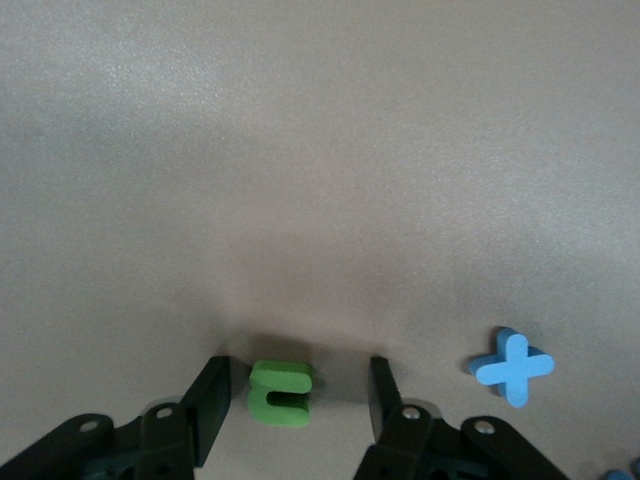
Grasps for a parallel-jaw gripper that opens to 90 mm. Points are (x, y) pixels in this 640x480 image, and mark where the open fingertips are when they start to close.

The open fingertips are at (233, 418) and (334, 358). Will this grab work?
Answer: Yes

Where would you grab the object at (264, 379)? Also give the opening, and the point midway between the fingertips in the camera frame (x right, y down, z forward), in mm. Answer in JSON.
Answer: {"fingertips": [[221, 386], [338, 392]], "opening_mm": 46, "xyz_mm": [-17, 57, 152]}

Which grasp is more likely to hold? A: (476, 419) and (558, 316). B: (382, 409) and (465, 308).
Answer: A

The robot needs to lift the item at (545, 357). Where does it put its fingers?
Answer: [[465, 329], [554, 396]]

